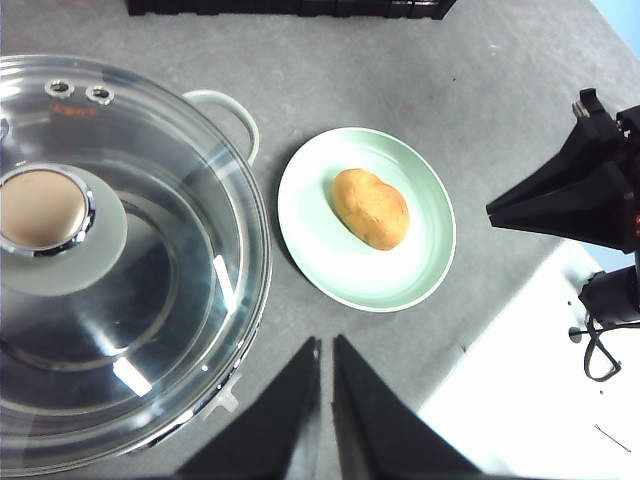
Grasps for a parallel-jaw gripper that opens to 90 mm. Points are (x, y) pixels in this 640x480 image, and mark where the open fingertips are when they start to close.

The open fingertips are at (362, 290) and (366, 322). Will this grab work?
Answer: Yes

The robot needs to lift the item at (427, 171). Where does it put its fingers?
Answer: [[337, 326], [350, 277]]

